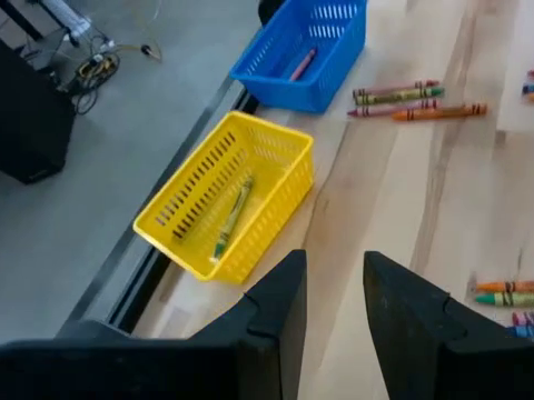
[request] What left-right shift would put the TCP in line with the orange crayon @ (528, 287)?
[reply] right: 14.6 cm
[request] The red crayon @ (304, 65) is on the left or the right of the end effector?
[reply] left
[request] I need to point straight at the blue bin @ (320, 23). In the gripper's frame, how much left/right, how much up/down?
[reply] right: 1.1 cm, up: 11.6 cm
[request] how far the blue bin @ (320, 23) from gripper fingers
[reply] about 43.6 cm
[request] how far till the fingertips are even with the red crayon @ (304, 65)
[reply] about 38.9 cm
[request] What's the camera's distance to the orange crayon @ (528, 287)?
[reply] about 24.9 cm
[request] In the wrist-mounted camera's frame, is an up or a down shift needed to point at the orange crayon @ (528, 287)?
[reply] down
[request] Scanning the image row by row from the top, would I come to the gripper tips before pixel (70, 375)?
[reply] yes
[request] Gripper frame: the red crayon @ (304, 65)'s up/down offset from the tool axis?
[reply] up: 6.5 cm
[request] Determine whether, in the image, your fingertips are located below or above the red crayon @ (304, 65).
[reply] below
